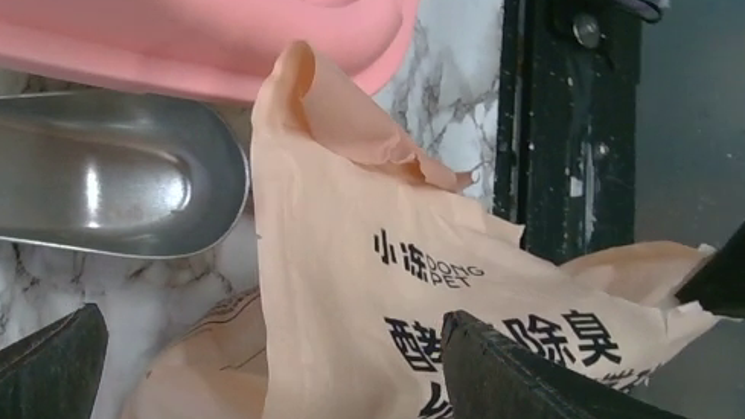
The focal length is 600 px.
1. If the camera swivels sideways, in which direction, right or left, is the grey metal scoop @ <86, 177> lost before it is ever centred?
Right
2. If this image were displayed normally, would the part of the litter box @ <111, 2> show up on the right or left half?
Left
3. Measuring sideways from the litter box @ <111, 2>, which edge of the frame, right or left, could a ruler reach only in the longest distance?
Right
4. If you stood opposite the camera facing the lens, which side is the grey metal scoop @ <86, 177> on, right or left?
Right
